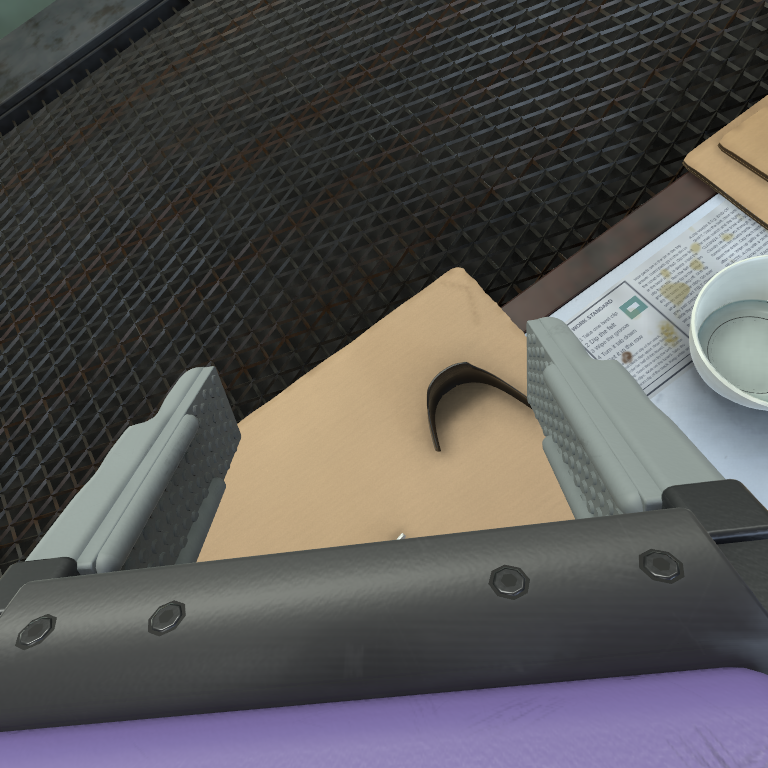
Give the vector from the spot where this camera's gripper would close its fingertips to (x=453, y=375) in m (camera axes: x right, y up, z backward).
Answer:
(0.057, 0.006, -0.222)

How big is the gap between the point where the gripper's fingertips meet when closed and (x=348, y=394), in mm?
260

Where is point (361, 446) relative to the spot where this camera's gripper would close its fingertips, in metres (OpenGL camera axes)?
(-0.015, -0.052, -0.241)

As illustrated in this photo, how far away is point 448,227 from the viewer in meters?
0.486

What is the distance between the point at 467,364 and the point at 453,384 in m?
0.039

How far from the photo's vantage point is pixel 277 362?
48.0 centimetres

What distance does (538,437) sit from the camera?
0.367m

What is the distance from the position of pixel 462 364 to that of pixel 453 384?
3.9 cm

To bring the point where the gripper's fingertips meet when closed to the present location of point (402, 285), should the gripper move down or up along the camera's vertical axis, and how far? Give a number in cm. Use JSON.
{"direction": "up", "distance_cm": 9.3}

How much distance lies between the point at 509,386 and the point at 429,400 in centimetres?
6.2

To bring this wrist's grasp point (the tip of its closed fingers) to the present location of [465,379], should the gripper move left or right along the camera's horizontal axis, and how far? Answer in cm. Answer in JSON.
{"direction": "right", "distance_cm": 6.8}

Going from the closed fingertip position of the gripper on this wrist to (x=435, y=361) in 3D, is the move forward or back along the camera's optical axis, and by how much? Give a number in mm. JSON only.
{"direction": "forward", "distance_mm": 251}

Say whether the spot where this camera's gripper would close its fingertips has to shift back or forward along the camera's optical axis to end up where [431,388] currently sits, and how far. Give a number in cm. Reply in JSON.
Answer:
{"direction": "forward", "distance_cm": 20.5}

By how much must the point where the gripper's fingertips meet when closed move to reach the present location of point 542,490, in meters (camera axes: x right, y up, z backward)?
(0.119, -0.079, -0.202)

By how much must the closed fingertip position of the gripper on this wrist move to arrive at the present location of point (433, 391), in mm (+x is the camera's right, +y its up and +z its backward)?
(41, -6, -219)

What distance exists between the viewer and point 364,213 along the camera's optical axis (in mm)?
514

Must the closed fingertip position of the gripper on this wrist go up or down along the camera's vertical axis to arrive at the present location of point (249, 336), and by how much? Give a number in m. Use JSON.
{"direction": "up", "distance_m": 0.047}

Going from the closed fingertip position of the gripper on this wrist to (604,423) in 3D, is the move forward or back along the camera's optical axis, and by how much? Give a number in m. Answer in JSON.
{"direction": "back", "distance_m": 0.057}

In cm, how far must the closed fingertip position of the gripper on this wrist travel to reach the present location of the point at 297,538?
26.8

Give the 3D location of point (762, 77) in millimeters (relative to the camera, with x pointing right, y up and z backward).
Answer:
(352, 285, -450)
